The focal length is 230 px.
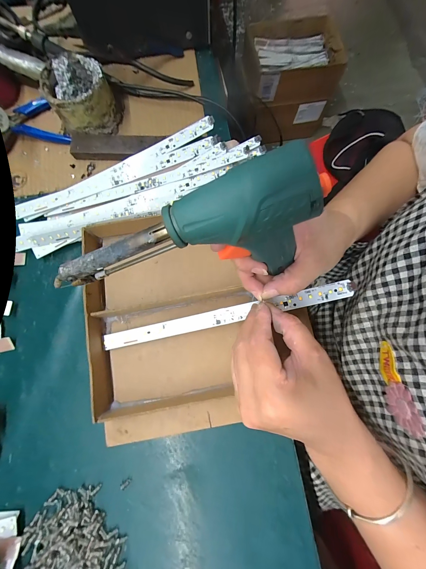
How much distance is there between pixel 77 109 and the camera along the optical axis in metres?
0.29

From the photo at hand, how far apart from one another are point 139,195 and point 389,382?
338 millimetres

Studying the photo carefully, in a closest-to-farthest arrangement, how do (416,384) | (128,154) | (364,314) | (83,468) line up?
(416,384) < (364,314) < (83,468) < (128,154)

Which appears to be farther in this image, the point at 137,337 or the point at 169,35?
the point at 169,35

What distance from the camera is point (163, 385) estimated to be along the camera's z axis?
274 millimetres

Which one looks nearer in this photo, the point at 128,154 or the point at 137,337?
the point at 137,337

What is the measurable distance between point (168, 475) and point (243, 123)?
119.3 centimetres

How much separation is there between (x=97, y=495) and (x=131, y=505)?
0.04m

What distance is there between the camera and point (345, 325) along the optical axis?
25.7 centimetres

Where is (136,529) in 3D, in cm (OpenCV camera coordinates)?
(-8.1, 26.1, 24.9)

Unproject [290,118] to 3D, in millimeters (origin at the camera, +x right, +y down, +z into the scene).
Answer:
(348, -743, 1048)

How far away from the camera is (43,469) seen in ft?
0.86

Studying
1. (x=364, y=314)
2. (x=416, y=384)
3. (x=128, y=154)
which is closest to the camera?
(x=416, y=384)

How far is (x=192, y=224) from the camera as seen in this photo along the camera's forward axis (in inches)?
5.17

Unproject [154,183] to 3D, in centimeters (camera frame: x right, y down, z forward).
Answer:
(-7.7, -13.2, 30.7)

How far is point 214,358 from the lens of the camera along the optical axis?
0.921ft

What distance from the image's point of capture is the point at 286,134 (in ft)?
3.68

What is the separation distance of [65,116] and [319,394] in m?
0.42

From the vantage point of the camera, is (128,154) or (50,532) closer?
(50,532)

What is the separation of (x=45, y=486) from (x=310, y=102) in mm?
1363

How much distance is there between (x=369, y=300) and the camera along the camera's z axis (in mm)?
228

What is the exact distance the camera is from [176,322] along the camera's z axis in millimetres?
272

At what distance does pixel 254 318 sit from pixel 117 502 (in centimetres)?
25.5
